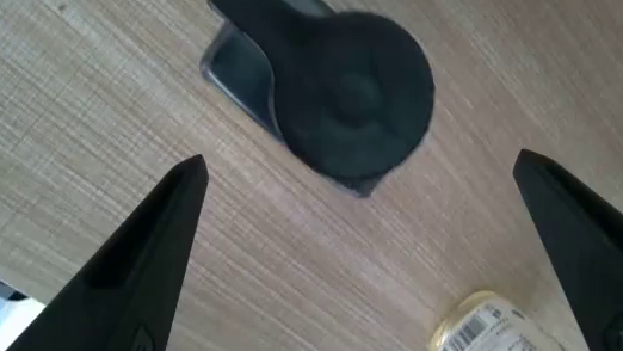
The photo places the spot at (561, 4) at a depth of 23.8 centimeters.
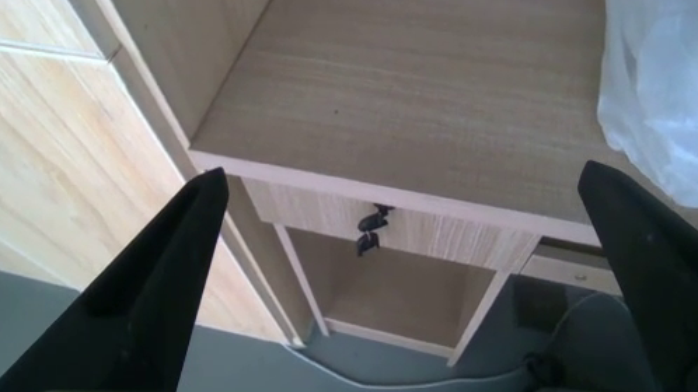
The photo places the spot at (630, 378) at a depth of 89.5 centimeters.
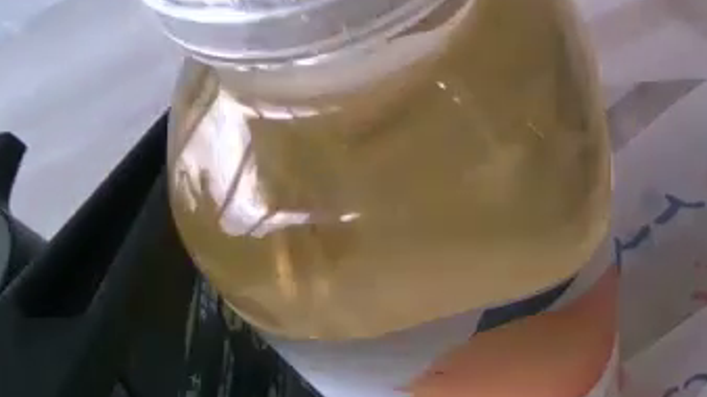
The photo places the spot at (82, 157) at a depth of 21.4 centimeters.
